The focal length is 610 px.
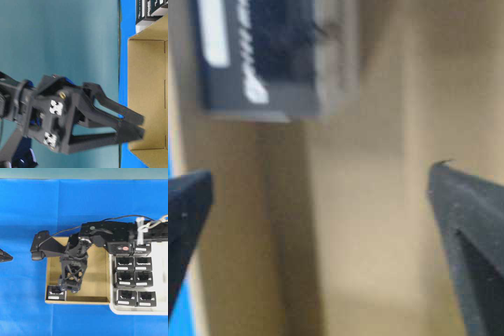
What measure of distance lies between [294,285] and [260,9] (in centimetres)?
14.6

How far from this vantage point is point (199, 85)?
233 millimetres

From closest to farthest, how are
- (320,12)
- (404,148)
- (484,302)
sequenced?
1. (484,302)
2. (320,12)
3. (404,148)

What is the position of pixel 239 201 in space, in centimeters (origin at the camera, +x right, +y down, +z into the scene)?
(-4.3, 1.5, 26.7)

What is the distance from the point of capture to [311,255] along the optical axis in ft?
0.961

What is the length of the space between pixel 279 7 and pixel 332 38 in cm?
2.5

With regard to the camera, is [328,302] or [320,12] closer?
[320,12]

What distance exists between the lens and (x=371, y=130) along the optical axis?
0.868ft

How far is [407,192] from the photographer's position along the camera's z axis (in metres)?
0.267

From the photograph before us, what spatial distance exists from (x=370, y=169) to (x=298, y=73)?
7.0 cm

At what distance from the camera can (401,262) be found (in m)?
0.278

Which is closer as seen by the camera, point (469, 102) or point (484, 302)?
point (484, 302)

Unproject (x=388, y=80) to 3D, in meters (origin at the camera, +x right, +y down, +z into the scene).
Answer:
(0.022, -0.037, 0.256)

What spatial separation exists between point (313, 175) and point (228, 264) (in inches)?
2.23

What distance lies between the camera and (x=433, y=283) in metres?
0.276

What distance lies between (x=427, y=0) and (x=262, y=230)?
128 mm

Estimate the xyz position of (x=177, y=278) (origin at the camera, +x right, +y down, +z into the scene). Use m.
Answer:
(-0.038, 0.026, 0.142)

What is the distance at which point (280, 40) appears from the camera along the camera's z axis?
0.213 metres

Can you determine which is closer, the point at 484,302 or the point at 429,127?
the point at 484,302

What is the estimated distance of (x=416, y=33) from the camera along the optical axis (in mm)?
247

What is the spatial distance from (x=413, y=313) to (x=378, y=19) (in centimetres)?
13.4

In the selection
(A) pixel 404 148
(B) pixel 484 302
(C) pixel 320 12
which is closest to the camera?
(B) pixel 484 302

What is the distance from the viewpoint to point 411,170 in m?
0.264
